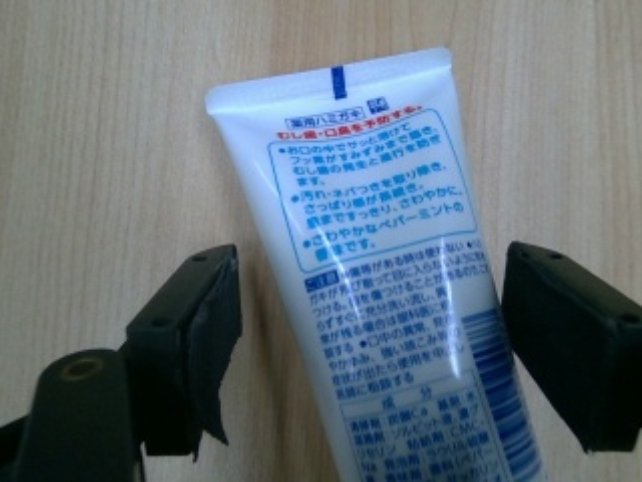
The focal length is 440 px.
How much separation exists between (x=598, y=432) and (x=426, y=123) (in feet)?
0.22

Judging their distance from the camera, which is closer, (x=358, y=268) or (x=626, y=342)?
(x=626, y=342)

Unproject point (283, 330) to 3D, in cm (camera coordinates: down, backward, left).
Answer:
(2.3, -11.0, 0.9)

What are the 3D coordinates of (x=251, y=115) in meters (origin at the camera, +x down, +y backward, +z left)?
(-0.029, -0.102, 0.016)

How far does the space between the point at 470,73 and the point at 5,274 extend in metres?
0.13

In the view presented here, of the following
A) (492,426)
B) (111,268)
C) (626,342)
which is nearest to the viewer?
(626,342)

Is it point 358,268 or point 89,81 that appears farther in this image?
point 89,81

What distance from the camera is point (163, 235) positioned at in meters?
0.11

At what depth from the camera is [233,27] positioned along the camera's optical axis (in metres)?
0.12

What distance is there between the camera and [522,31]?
12.0cm

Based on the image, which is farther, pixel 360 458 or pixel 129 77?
pixel 129 77

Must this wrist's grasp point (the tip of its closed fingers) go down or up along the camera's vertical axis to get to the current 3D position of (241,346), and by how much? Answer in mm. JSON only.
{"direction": "down", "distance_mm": 20}

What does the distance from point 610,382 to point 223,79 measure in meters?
0.11

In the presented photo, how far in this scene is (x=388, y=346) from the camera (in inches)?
3.26

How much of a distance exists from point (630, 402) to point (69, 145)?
0.13 metres

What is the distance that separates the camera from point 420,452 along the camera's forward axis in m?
0.08

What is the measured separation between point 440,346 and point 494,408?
16 millimetres

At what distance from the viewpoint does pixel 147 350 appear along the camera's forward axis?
0.06 m

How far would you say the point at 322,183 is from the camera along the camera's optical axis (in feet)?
0.31

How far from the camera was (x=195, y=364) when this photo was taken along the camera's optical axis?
6.6 cm

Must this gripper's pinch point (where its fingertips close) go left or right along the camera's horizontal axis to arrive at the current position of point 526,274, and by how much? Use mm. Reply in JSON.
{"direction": "right", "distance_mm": 26}

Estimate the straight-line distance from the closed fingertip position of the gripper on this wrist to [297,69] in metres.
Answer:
0.06

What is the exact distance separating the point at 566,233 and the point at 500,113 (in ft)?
0.12

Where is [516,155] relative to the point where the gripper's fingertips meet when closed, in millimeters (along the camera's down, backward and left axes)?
(-30, -5, -41)

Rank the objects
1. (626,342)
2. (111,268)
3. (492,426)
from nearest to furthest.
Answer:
(626,342) < (492,426) < (111,268)

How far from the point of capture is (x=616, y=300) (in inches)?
2.60

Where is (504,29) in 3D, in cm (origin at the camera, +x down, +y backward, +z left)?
(-5.9, -12.0, -5.1)
